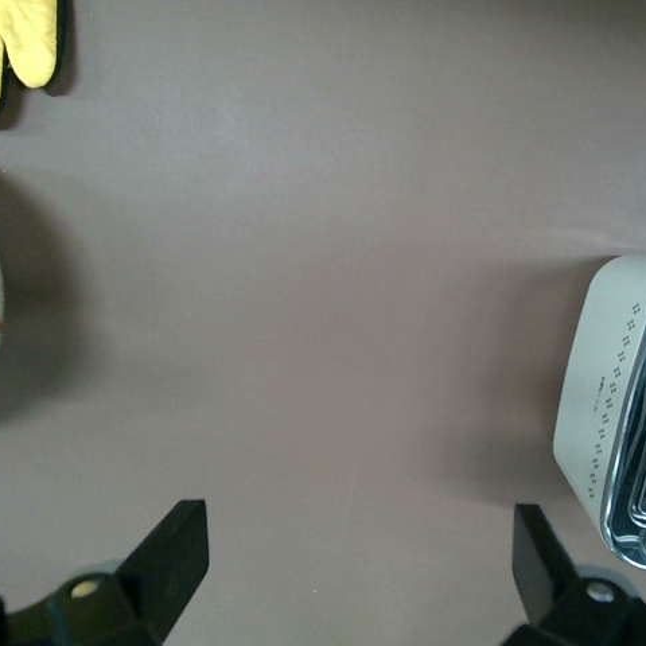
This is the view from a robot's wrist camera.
how much left or right till im lined up with the toaster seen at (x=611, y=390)
Round it. Write numbers in words.

Right nineteen centimetres

Question for the scene: gripper goes 15 centimetres ahead in its facing direction — is the toaster still beyond it? (yes/no)

Yes

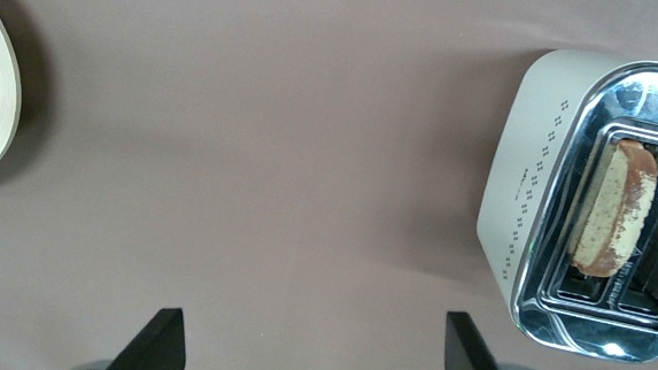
how much left or right till im lined up with the toaster
Round it. Write numbers in words.

Right seventeen centimetres

Question for the scene: gripper goes 8.5 centimetres ahead in its facing direction — is the bread still beyond it? (yes/no)

Yes

